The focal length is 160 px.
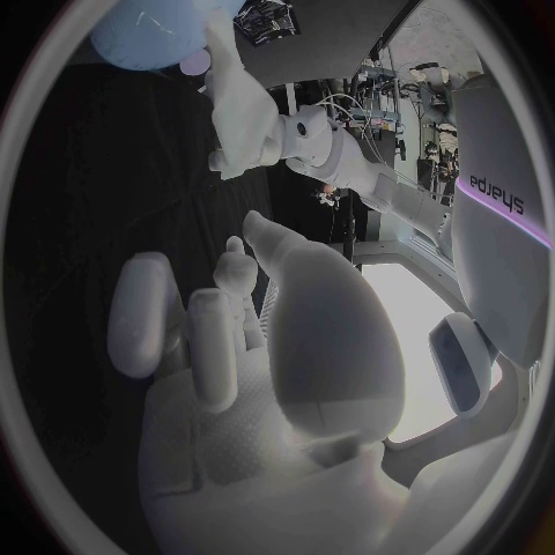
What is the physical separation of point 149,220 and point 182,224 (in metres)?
0.212

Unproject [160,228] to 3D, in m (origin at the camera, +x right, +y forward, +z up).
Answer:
(-0.537, 0.609, 0.186)

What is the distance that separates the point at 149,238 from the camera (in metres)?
0.556

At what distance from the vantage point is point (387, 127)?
0.903m

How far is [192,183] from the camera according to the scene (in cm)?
79.0

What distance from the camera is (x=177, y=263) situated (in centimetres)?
72.9

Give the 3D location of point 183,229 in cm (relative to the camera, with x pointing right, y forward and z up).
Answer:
(-49.9, 76.2, 21.2)

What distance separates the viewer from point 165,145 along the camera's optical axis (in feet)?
1.793

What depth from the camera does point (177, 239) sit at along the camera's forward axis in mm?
724

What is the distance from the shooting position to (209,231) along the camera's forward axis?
99.7cm

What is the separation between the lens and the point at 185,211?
77.0 cm

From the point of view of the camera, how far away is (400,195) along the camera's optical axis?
0.346m

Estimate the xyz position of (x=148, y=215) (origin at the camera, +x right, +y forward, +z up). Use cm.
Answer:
(-55.7, 54.1, 22.1)
